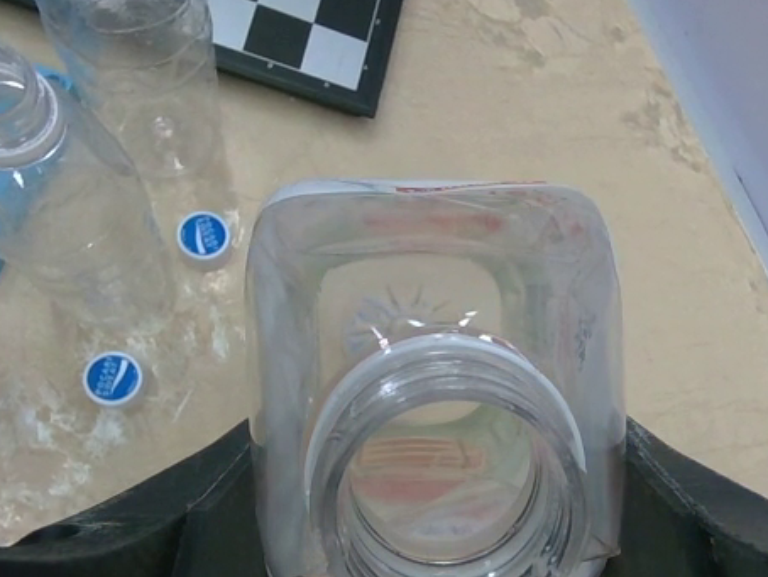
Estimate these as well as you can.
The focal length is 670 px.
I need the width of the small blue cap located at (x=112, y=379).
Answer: About 2.9 centimeters.
